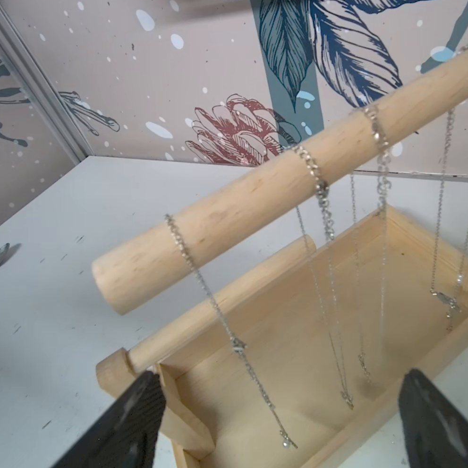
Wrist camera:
How far in front of the end effector tip, along its axis, is the wooden jewelry display stand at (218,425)? Tell me briefly. About 0.108 metres, forward only.
What is the two-direction offset between the gripper axis and the wooden jewelry display stand? Answer in a sentence. Slide 0.056 metres to the left and 0.202 metres down.
